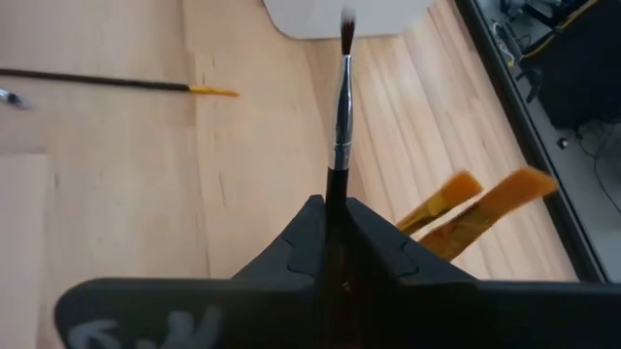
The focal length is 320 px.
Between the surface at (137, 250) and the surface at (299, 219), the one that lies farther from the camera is the surface at (137, 250).
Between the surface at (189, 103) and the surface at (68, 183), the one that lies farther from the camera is the surface at (189, 103).
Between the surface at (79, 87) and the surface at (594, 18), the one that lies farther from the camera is the surface at (594, 18).
